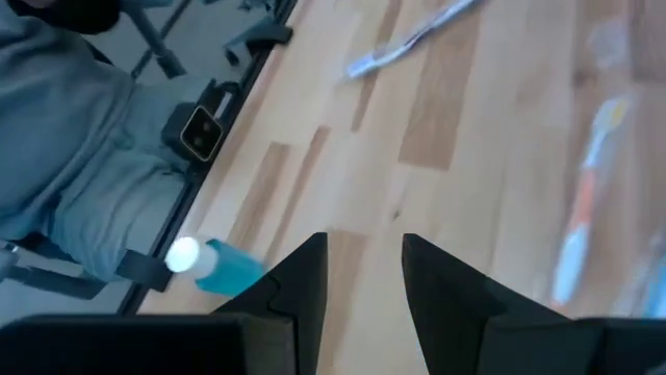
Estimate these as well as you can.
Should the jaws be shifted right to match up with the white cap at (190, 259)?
No.
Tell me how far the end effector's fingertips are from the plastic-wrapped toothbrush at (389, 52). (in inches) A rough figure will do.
~12 in.
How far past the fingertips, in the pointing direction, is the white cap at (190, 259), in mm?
~83 mm.
